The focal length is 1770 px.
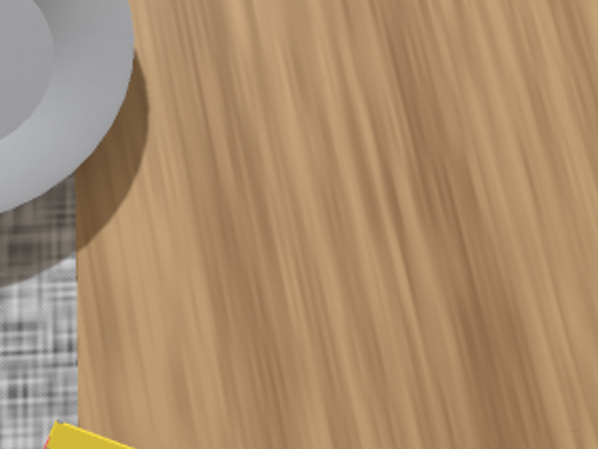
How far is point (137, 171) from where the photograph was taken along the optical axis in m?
0.707

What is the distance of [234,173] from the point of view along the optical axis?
27.84 inches

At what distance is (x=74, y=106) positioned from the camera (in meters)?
0.704

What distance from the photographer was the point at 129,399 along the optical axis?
673 mm
